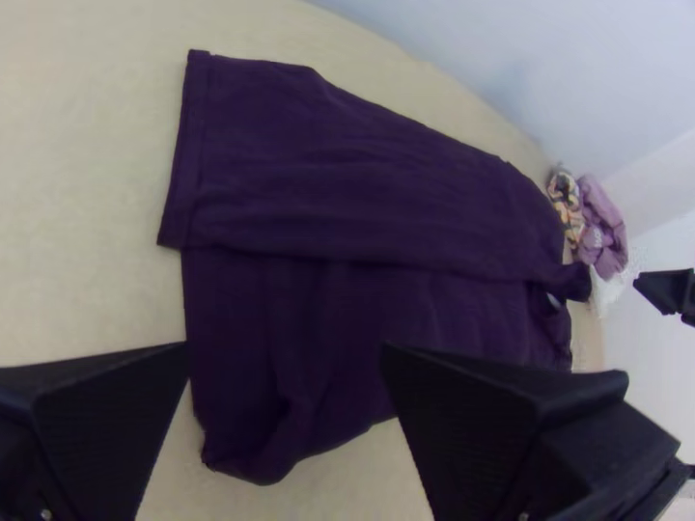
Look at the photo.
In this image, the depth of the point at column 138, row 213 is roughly 17.6 cm.
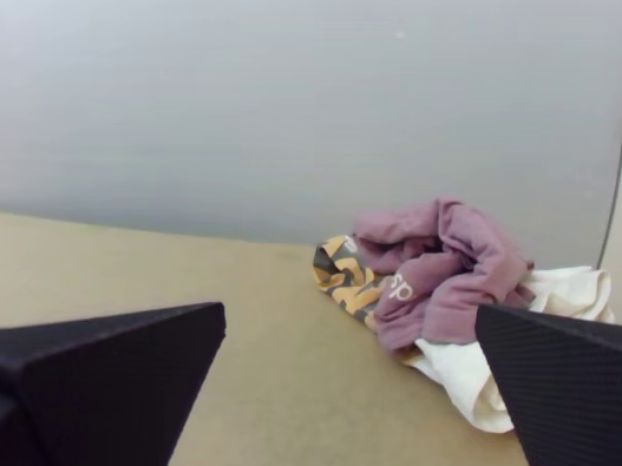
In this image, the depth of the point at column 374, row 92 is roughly 56.7 cm.
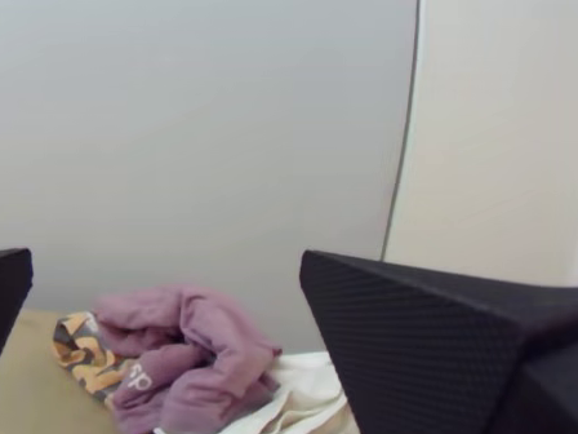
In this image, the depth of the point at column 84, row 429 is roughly 32.1 cm.
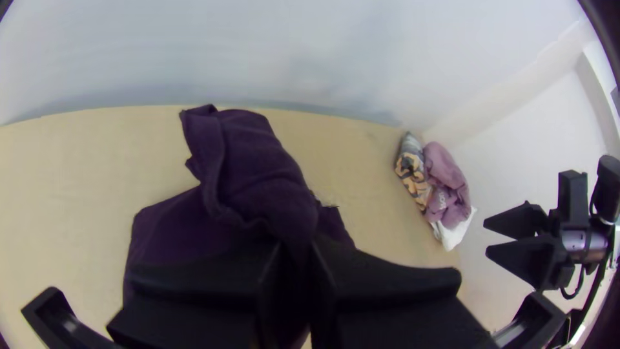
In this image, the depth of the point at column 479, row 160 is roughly 85.7 cm.
